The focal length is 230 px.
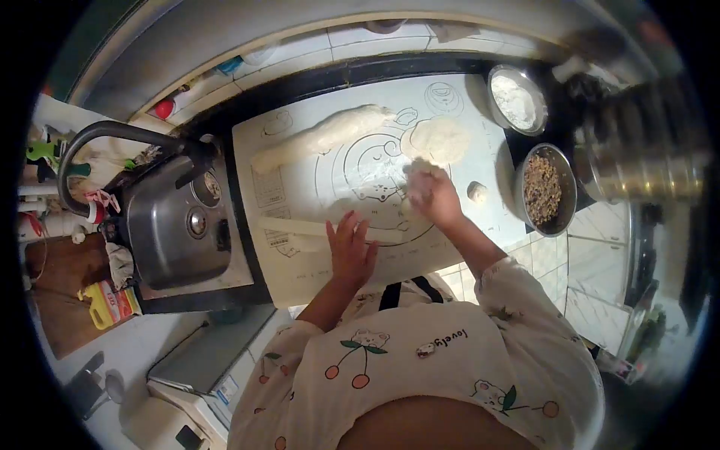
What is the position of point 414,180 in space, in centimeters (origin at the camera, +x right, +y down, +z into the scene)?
(9.0, -7.8, 45.1)

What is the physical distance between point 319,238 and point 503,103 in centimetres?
53.9

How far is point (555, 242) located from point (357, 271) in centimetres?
168.9

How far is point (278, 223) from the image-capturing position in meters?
0.46

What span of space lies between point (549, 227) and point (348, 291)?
511mm

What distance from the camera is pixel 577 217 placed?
3.821ft

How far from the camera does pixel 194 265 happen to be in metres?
0.56

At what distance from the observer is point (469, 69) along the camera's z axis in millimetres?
454

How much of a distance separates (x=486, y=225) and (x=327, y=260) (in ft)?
1.23

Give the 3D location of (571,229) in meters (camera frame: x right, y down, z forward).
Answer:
(1.510, 0.080, 1.223)

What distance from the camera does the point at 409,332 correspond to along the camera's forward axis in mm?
254

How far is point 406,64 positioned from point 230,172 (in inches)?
18.28

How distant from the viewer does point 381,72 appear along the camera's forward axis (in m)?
0.44

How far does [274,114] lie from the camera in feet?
1.50

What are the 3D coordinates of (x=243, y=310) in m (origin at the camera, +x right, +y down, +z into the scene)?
(-0.645, 0.470, 0.990)

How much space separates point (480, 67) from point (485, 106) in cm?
11.3

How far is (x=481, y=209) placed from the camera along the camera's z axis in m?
0.49

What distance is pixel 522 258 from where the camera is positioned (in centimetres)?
130.2
